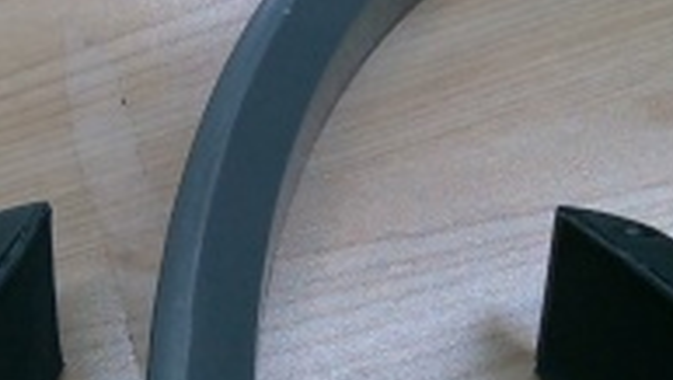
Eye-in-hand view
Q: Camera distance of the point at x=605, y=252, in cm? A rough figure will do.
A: It's 8cm away.
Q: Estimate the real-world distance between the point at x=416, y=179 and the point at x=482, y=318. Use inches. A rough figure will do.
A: About 1in.
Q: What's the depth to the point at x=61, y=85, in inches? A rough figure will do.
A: Estimated at 5in.
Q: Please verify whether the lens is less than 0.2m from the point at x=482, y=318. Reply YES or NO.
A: YES
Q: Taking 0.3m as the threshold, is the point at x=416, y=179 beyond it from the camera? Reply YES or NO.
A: NO
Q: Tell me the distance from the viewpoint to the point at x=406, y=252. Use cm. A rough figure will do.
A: It's roughly 12cm from the lens.
